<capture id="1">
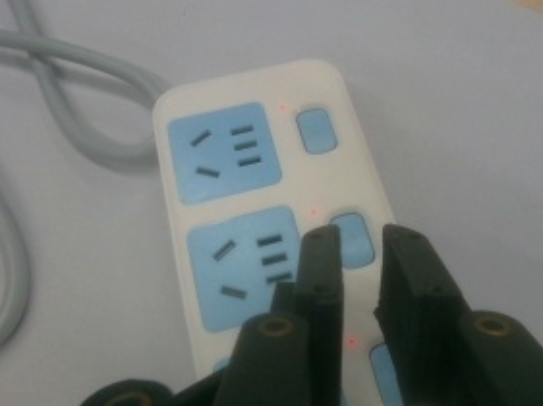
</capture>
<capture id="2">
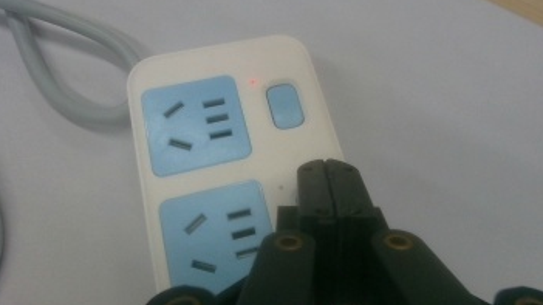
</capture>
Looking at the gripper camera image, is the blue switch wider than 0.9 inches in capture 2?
No.
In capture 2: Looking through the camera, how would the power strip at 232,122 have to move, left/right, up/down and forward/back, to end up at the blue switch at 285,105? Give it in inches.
Right: 0.7 inches / up: 0.3 inches / forward: 0.2 inches.
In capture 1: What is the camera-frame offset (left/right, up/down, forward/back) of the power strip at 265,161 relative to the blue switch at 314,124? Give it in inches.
Left: 0.6 inches / down: 0.5 inches / back: 0.2 inches.
